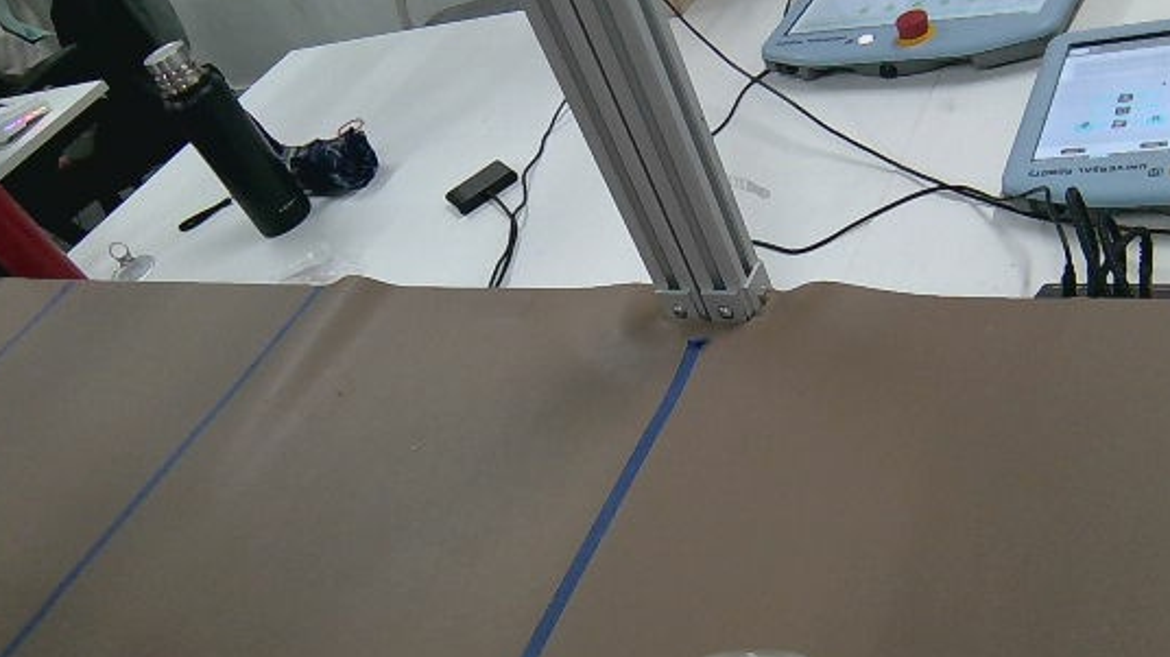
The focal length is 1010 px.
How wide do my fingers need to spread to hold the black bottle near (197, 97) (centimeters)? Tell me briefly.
Probably around 6.4 centimetres.
